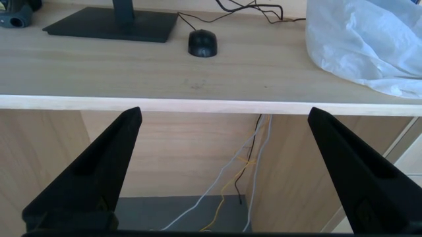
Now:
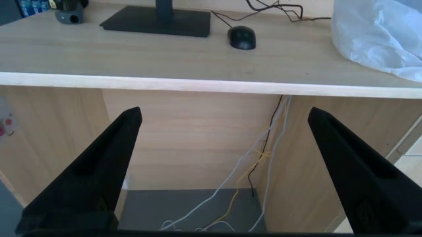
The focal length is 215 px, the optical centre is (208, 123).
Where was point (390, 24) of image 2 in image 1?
[362, 28]
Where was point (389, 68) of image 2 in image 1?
[362, 80]
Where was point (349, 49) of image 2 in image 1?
[320, 56]
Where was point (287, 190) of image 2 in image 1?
[272, 200]
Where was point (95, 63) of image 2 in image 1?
[18, 76]
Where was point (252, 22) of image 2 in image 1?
[224, 23]
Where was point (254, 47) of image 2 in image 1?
[214, 54]
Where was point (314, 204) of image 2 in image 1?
[296, 217]
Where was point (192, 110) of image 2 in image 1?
[172, 116]
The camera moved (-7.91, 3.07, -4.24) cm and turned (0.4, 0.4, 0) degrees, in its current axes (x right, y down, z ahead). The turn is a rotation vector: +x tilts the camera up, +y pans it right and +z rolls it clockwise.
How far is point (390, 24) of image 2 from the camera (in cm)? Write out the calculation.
In image 1: (362, 28)
Lens distortion: too large to triangulate
Estimated depth ≈ 34.1 cm
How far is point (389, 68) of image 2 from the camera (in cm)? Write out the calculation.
In image 1: (362, 80)
Lens distortion: too large to triangulate
Estimated depth ≈ 35.7 cm
